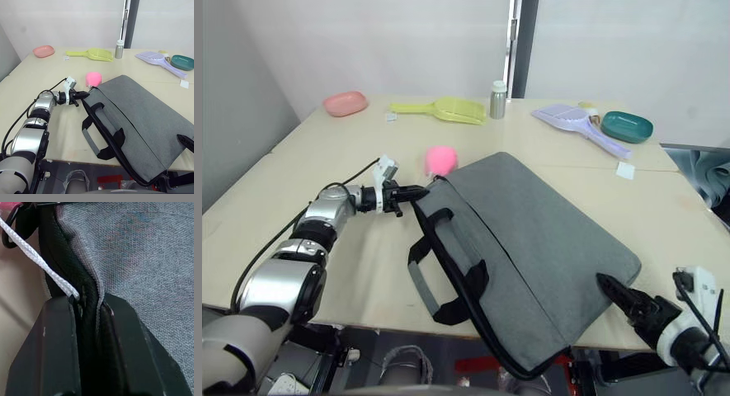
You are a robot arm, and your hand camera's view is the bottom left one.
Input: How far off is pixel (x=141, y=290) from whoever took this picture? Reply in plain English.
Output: From where the picture was taken, pixel (x=141, y=290) is about 4.0 in away.
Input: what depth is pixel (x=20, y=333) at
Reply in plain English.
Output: The distance between the lens and pixel (x=20, y=333) is 4.5 in.
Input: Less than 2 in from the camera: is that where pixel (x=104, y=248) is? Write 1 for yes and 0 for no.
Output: 0
